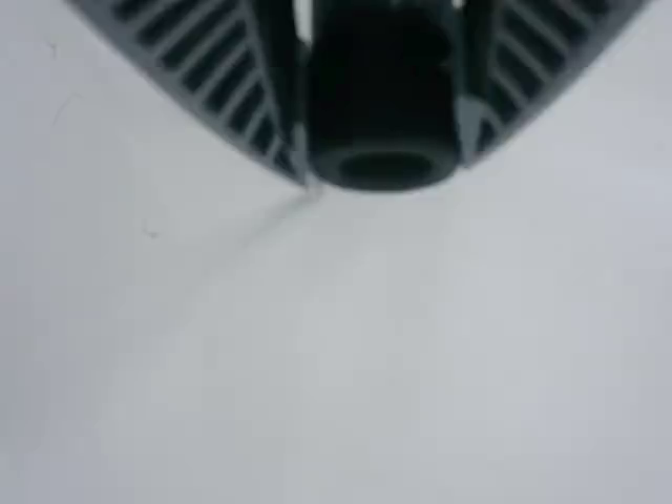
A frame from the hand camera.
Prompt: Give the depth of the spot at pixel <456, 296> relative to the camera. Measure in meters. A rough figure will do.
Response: 0.19 meters

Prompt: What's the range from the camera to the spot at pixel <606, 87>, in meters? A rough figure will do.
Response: 0.18 meters

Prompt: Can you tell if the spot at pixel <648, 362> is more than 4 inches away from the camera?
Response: yes

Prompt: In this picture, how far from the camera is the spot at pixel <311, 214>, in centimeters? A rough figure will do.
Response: 20 centimeters

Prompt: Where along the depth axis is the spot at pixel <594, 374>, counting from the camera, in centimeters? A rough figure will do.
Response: 19 centimeters

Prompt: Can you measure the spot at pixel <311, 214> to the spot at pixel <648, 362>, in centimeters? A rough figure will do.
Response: 14 centimeters

